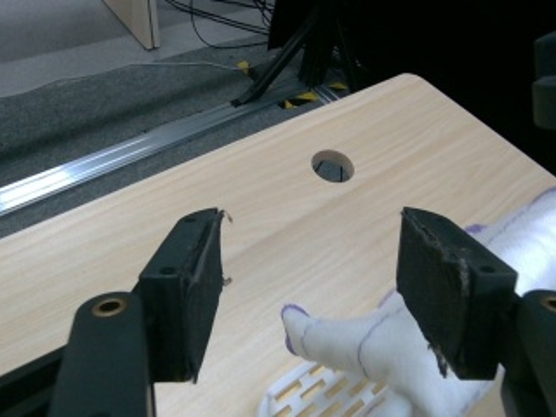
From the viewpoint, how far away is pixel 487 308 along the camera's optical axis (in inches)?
2.73

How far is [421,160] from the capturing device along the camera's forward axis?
0.453 metres

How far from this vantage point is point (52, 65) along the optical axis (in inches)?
53.76

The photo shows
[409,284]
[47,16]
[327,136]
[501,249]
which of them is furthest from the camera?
[47,16]

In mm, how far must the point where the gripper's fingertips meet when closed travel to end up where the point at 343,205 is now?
286

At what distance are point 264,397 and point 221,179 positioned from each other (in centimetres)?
21.1

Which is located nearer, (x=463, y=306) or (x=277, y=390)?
(x=463, y=306)

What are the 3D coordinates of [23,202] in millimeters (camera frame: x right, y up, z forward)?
(-688, 17, 1019)

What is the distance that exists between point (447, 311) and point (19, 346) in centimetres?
30.2

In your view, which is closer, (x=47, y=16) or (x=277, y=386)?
(x=277, y=386)

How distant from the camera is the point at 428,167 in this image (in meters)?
0.449

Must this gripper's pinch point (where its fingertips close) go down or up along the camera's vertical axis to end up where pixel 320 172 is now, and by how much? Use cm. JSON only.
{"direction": "up", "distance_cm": 4.9}

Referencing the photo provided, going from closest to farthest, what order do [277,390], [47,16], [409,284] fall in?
[409,284]
[277,390]
[47,16]

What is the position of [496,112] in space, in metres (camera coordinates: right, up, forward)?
(0.601, 0.266, 1.026)

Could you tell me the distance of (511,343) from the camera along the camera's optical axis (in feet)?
0.220

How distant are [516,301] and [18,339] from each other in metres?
0.317

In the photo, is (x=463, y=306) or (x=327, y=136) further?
(x=327, y=136)

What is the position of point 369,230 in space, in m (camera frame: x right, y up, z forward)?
(0.092, -0.022, 0.380)

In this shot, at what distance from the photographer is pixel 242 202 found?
375 millimetres

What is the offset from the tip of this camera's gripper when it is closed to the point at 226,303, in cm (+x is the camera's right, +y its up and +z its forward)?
(-5.3, -7.1, 19.9)

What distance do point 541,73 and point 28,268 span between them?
1.232 feet

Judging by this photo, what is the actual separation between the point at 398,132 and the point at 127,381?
18.73 inches

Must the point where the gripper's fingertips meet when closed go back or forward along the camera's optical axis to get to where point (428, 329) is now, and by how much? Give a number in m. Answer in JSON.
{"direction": "back", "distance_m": 0.028}

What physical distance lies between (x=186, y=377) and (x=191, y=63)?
5.220ft

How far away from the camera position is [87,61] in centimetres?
141.2

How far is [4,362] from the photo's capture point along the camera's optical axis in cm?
26.2

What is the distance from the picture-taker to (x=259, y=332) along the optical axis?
0.303 m
